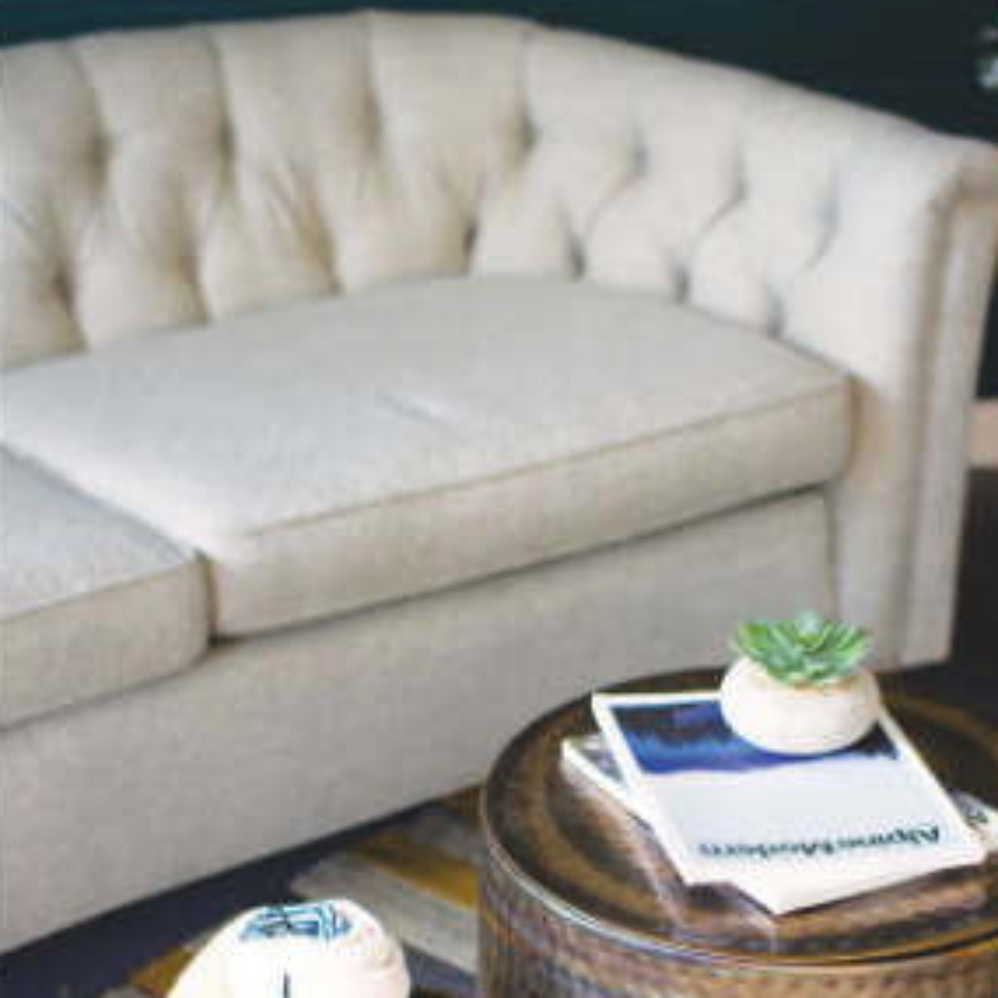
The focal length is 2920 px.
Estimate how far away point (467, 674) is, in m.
3.069
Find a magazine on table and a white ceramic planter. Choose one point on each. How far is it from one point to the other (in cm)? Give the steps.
Magazine on table: pixel (793, 877), depth ≈ 218.2 cm
White ceramic planter: pixel (800, 712), depth ≈ 231.1 cm
Gap across the image ≈ 13.2 cm
Depth gap = 231.1 − 218.2 = 12.9 cm
Straight-line distance = √(gap across the image² + depth gap²) = √(13.2² + 12.9²) = 18.5 cm
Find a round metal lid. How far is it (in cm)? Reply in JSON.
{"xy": [730, 922], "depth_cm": 217.3}
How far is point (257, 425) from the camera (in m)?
2.977
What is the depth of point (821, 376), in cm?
323.4
